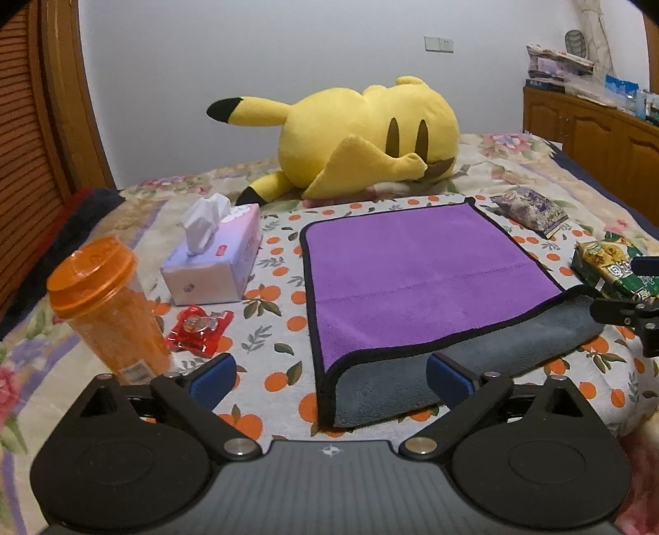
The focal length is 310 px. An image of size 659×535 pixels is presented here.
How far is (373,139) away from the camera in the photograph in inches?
20.93

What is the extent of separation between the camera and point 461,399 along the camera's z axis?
0.104 meters

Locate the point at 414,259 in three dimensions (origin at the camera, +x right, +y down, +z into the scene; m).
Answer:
(0.098, -0.030, 0.359)

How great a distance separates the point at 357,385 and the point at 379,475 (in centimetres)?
15.9

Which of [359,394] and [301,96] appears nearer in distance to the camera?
[359,394]

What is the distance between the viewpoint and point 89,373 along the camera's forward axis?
10.33 inches

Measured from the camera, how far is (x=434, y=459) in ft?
0.184

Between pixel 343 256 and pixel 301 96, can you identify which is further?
pixel 301 96

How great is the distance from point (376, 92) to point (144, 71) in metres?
1.433

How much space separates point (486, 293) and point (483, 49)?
69.31 inches

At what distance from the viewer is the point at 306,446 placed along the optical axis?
6.0 cm

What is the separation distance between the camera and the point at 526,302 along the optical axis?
279 millimetres

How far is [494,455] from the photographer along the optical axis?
5.1 cm

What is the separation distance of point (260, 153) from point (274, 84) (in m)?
0.386

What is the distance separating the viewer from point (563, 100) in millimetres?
1039

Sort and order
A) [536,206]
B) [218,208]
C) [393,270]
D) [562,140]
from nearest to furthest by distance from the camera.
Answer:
[393,270], [218,208], [536,206], [562,140]

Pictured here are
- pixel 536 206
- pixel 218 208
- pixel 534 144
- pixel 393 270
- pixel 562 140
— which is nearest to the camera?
pixel 393 270

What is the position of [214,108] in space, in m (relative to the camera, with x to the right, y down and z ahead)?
(-0.231, -0.347, 0.497)

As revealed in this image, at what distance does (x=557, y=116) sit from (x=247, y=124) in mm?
1635

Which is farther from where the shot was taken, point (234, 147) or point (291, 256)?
point (234, 147)

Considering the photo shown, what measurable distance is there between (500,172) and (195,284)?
727 mm

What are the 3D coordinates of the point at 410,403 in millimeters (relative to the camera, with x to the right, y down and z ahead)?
(55, 85, 204)

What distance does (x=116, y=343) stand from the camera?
0.186 metres
